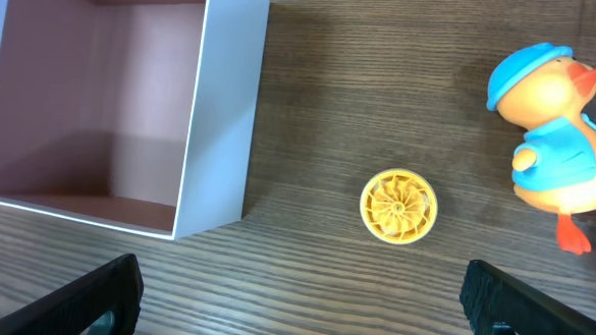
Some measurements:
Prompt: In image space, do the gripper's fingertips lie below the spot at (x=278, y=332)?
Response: no

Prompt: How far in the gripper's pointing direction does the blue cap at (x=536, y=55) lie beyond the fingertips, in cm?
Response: 13.0

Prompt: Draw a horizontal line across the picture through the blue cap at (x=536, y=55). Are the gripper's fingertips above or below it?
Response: below

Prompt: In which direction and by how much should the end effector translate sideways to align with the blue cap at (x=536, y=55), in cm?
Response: 13.5 right

